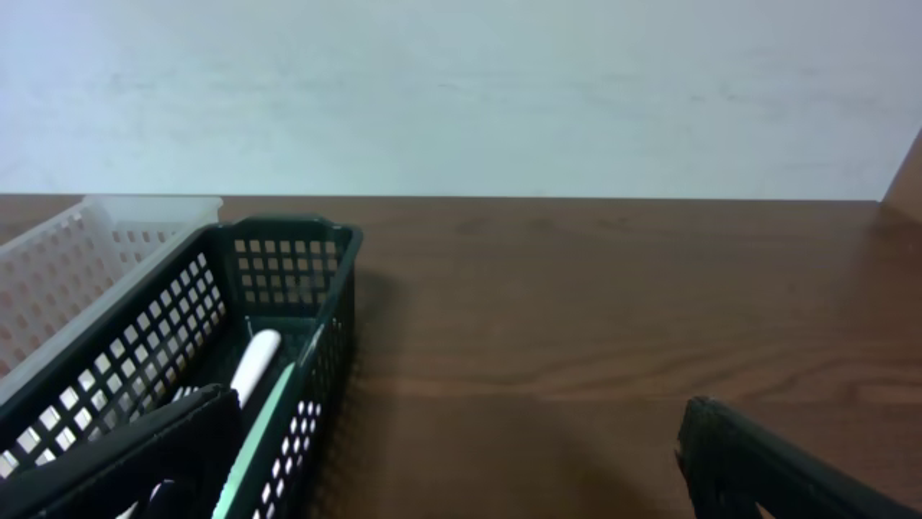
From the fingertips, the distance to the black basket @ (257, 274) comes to 32.4 cm.
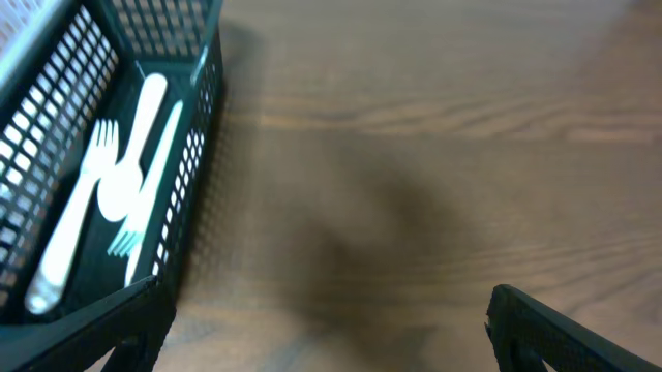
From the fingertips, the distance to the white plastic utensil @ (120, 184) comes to 25.4 cm.
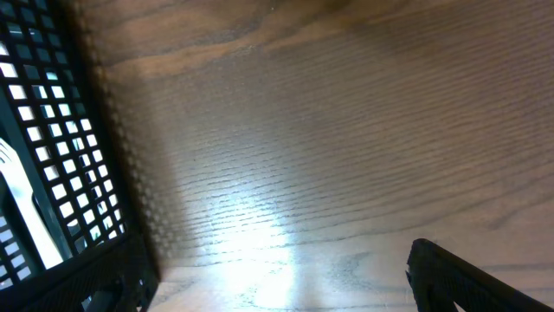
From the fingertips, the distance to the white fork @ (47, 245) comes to 26.1 cm.
